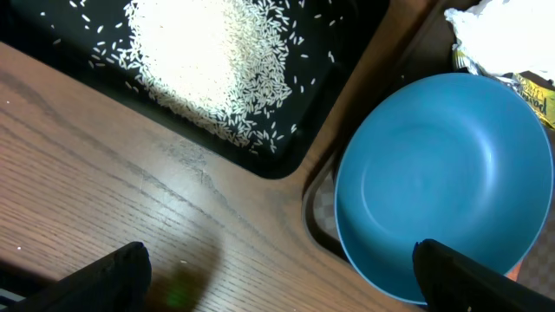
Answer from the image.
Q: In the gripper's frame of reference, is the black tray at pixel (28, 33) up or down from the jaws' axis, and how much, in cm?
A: Up: 6.3cm
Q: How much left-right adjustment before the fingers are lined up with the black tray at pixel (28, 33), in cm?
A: Left: 19.7cm
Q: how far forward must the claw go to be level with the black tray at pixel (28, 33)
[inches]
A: 6.6in
